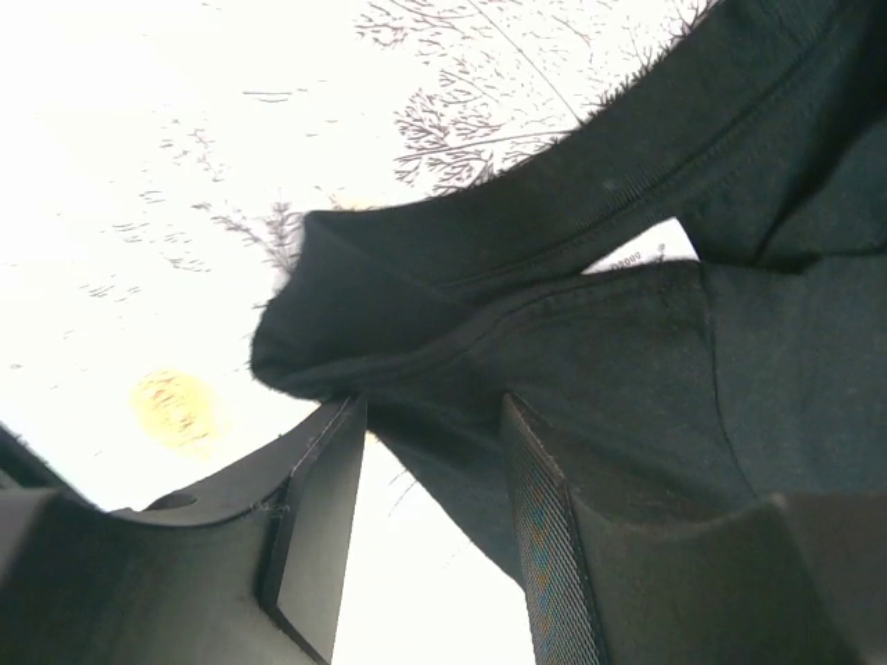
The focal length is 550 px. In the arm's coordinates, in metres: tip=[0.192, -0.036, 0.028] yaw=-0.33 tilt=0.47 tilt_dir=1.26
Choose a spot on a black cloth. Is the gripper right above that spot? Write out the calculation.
Black cloth: at (725, 374)
Going straight down, the gripper lands at: (428, 391)
Offset right in the picture ~ 0.084 m
Offset up in the picture ~ 0.005 m
Picture right, in the arm's axes = (cos(yaw), sin(yaw)) = (cos(-0.33), sin(-0.33)) = (0.946, -0.324)
Picture up, in the arm's axes = (-sin(yaw), cos(yaw)) = (0.324, 0.946)
Move = offset right * picture right + offset up * picture up = 0.084 * (0.946, -0.324) + 0.005 * (0.324, 0.946) = (0.081, -0.022) m
New position = tip + move = (0.192, -0.036) + (0.081, -0.022) = (0.273, -0.058) m
Length of the move = sqrt(0.081**2 + (-0.022)**2) = 0.084 m
Lined up (within 0.02 m)? 0.084 >= 0.02, so no
